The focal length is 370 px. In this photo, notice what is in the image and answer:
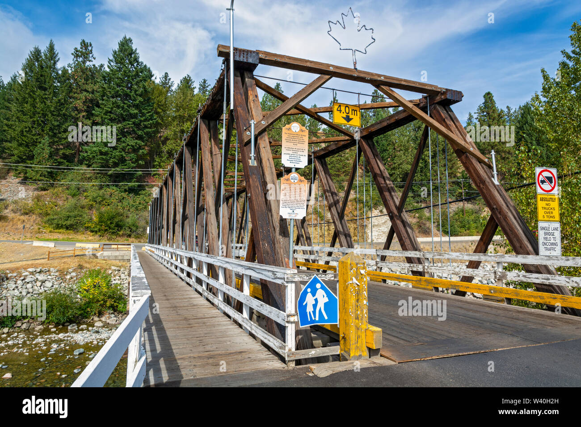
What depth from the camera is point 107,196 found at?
54.2 m

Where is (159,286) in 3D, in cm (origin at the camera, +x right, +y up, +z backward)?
(-433, -241, -1214)

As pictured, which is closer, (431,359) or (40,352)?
(431,359)

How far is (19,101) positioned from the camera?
194ft

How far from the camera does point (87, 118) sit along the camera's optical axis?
6069cm

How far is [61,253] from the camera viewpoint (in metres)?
29.8

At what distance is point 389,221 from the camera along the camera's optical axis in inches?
1795

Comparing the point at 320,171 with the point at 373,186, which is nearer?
the point at 320,171

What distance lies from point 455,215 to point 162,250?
40000 mm

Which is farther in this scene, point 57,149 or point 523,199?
point 57,149

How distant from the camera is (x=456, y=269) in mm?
8734

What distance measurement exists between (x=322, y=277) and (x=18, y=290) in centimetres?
2495

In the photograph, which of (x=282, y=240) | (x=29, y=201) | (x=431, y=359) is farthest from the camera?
(x=29, y=201)

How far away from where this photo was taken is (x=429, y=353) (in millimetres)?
4328

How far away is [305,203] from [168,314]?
12.7ft

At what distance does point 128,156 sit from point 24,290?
3481cm

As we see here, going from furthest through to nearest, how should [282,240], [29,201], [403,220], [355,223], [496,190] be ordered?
[29,201] → [355,223] → [403,220] → [496,190] → [282,240]

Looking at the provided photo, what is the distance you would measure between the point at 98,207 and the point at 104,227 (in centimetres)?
533

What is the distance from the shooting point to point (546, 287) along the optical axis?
698cm

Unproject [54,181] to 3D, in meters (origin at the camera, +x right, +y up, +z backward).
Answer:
(-35.58, 4.81, -55.16)

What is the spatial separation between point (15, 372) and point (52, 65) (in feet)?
226

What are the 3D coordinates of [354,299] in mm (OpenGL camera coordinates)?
(716, -972, -4117)

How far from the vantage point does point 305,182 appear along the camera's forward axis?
228 inches
